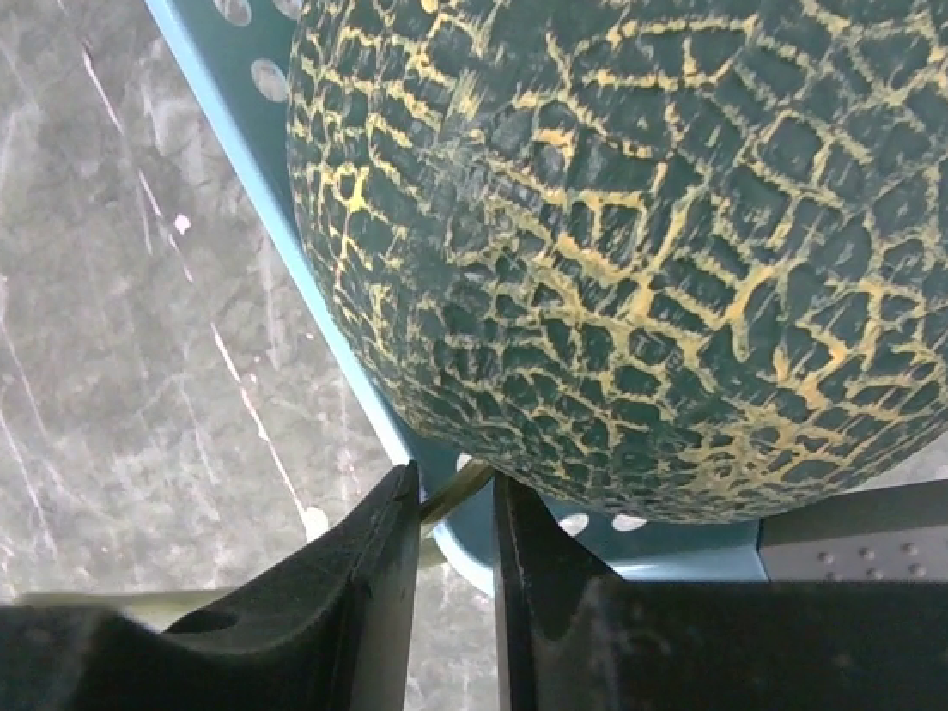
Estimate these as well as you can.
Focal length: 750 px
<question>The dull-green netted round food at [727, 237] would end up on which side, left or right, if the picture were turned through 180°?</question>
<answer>Left.</answer>
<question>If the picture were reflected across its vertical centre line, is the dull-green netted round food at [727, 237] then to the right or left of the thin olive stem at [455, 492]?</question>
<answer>Left.</answer>
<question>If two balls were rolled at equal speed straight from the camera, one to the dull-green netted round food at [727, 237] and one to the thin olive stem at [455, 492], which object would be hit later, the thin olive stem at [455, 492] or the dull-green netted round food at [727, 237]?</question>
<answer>The thin olive stem.</answer>
